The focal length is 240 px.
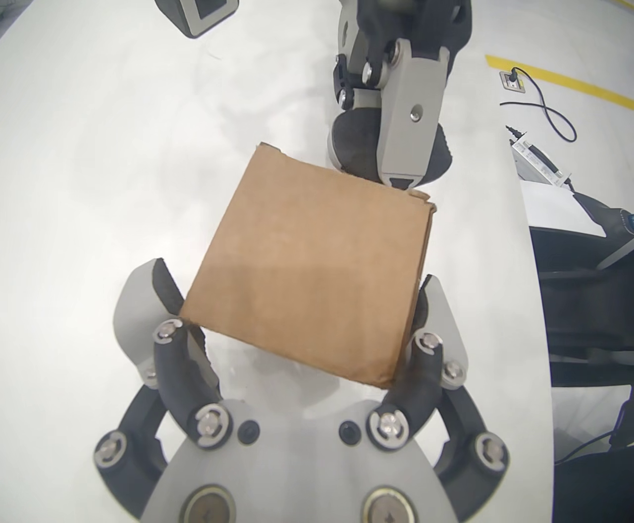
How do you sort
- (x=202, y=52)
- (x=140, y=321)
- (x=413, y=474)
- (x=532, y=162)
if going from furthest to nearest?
(x=532, y=162) > (x=202, y=52) > (x=140, y=321) > (x=413, y=474)

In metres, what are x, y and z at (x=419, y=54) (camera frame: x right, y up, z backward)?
(0.046, 0.083, -0.088)

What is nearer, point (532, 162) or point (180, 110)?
point (180, 110)

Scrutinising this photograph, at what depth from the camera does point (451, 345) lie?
85mm

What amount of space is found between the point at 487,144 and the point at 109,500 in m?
0.412

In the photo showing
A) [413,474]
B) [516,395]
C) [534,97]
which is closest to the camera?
[413,474]

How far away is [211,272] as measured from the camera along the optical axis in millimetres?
90

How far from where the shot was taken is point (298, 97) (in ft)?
0.721

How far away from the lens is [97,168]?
186 mm

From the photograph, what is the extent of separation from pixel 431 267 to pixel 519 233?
0.316ft

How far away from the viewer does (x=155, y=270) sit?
0.311 feet

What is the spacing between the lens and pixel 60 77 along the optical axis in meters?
0.211

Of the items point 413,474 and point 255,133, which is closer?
point 413,474

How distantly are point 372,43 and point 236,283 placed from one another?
0.114m

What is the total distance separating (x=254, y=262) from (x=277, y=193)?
0.032 m

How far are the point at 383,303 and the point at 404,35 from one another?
0.346 ft

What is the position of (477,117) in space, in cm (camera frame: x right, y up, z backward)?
(18.1, 15.4, -23.3)

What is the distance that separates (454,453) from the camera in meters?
0.064

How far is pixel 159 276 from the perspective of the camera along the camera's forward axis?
0.311ft

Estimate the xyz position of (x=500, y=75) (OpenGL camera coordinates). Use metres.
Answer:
(0.982, 0.950, -1.078)

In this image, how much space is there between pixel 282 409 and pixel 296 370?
0.082 feet

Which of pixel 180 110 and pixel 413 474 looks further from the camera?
pixel 180 110

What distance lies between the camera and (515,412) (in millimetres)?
157
